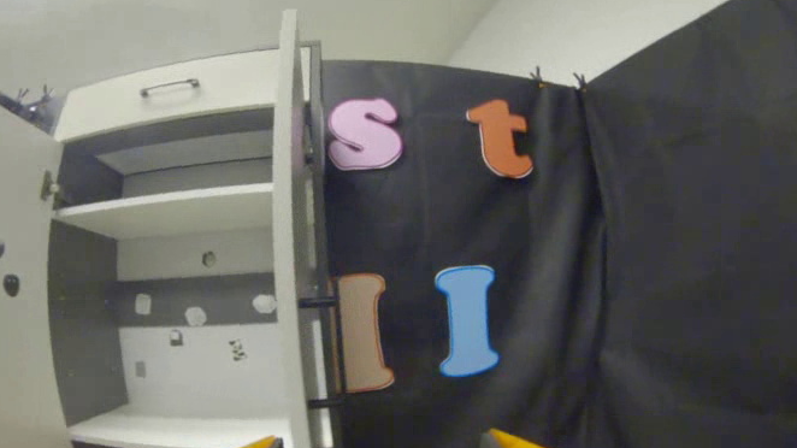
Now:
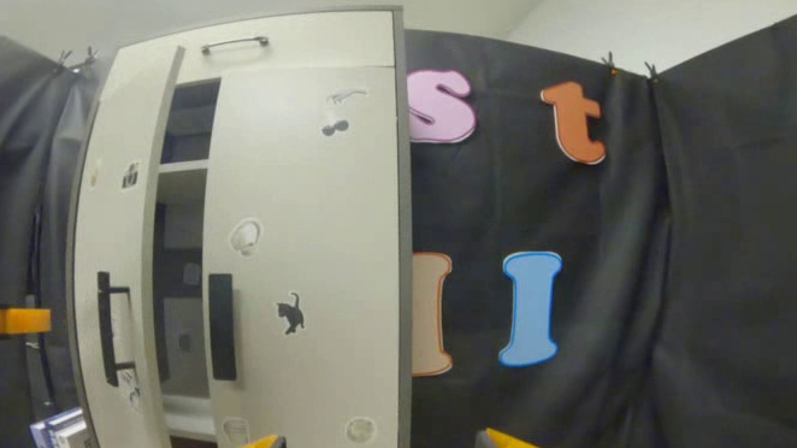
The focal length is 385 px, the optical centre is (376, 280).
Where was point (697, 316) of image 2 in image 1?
[639, 314]
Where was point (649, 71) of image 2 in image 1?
[577, 81]
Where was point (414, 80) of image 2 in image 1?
[343, 110]
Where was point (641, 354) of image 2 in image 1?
[587, 356]
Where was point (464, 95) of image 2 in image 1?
[390, 121]
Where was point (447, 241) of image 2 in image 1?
[379, 261]
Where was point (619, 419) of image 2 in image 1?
[574, 421]
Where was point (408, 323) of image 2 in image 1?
[330, 335]
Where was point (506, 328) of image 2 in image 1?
[444, 340]
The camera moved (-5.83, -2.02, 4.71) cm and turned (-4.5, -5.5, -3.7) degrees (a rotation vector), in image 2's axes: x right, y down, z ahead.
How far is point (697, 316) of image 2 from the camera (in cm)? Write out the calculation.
Same point in image 1: (639, 314)
Lens distortion: too large to triangulate
Depth: about 73.9 cm
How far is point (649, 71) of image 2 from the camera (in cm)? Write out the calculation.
Same point in image 1: (577, 81)
Lens distortion: too large to triangulate
Depth: about 86.2 cm
